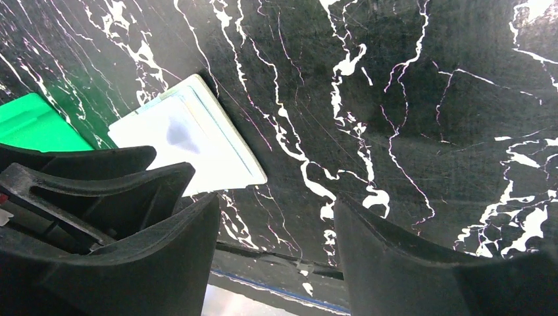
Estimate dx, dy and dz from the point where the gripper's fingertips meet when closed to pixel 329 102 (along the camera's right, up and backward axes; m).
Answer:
(0.039, 0.053, -0.026)

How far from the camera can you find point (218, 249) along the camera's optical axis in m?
0.414

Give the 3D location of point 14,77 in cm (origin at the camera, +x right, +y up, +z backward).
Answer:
(-34.5, 10.9, -36.9)

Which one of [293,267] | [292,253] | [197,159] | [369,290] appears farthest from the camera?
[293,267]

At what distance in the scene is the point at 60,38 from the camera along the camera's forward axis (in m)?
0.267

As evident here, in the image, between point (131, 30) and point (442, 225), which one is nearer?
point (442, 225)

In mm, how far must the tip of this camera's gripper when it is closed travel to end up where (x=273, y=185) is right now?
105

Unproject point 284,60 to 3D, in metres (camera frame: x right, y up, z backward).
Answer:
(0.003, 0.061, -0.171)

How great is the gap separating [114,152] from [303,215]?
6.59 inches

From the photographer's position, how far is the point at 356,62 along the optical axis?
15.2 centimetres

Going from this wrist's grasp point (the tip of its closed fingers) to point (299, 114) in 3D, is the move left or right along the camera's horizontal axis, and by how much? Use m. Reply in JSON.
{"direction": "right", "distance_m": 0.021}

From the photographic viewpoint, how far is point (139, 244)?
0.260 ft

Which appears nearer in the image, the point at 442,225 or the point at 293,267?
the point at 442,225

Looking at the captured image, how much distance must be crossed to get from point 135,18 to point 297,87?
0.134 m

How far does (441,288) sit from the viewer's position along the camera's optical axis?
0.051 meters

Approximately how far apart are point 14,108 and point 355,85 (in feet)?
1.323

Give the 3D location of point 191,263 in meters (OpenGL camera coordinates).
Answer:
(-0.031, -0.036, -0.101)

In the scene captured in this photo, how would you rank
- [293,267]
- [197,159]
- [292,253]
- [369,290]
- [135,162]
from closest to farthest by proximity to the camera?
[369,290] < [135,162] < [197,159] < [292,253] < [293,267]

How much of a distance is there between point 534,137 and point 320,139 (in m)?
0.112

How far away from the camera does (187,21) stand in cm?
18.7

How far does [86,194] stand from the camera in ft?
0.490

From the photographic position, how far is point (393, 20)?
0.434 feet

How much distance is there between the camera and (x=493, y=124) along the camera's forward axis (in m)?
0.139

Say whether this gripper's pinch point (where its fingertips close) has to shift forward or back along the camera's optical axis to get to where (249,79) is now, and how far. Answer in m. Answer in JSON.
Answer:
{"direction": "forward", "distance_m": 0.043}

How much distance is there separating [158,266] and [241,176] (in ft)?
0.595

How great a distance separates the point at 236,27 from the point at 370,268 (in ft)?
0.499
